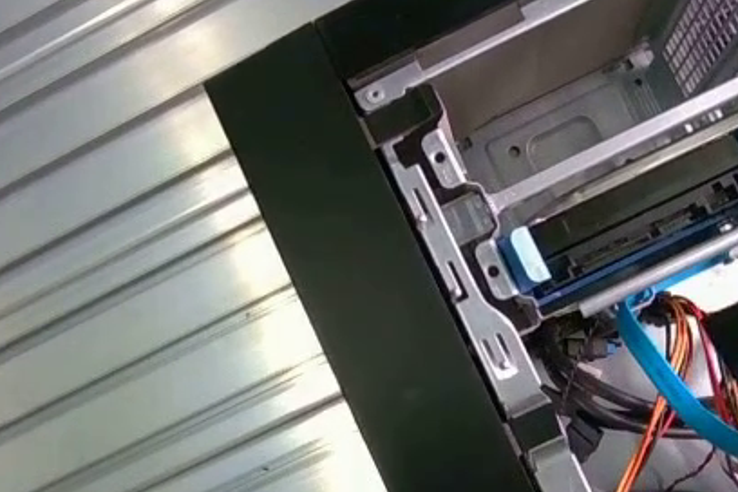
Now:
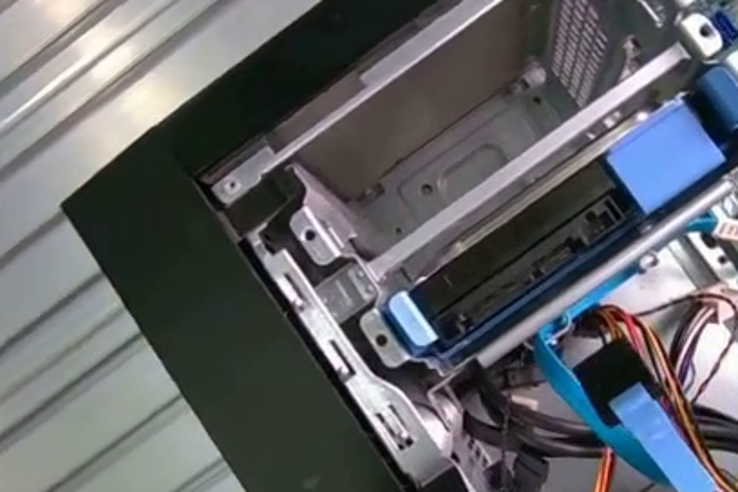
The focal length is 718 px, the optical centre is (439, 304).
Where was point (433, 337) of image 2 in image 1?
[546, 275]
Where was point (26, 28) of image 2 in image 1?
out of view
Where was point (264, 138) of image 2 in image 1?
[415, 53]
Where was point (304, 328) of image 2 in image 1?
[425, 244]
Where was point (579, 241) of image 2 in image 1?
[702, 209]
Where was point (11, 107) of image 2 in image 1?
[114, 2]
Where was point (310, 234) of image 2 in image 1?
[440, 156]
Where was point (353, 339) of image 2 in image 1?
[470, 264]
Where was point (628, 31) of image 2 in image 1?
out of view
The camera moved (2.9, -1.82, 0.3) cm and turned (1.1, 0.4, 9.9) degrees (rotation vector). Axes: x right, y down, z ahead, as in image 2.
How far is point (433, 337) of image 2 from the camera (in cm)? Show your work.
In image 1: (546, 275)
Lens distortion: small
Without the rotation = (546, 275) rotated by (-1.1, -0.4, -9.9) degrees = (535, 271)
Shift in x = 535 - 433 = 102 px
Pixels from centre = 535 - 439 = 96 px
Depth = (focal length × move right - pixels from centre × move ahead) / shift = (718 × 2.9 - 96 × 0.3) / 102 = (2082.2 - 28.8) / 102 = 2053.4 / 102 = 20.1 cm
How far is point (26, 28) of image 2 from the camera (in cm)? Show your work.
In image 1: out of view, so can't triangulate
Depth ≈ 39.8 cm
